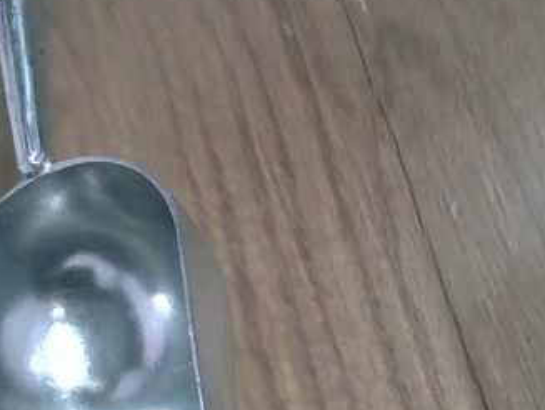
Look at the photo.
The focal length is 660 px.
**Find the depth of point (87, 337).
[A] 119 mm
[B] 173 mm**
[A] 119 mm

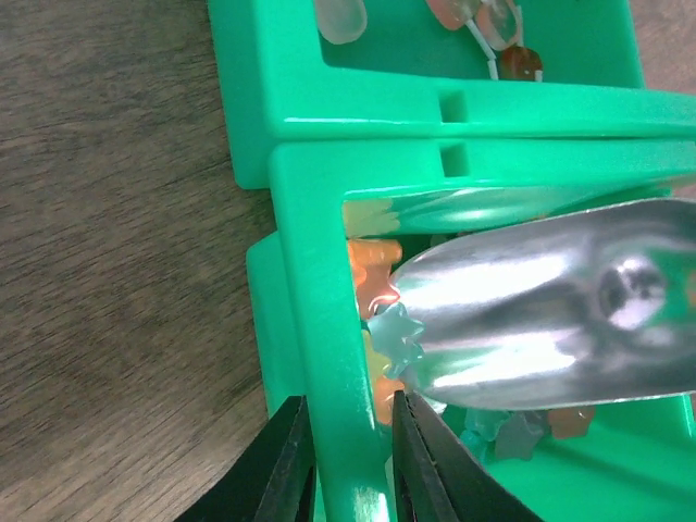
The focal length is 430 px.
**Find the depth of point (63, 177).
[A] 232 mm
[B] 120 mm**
[B] 120 mm

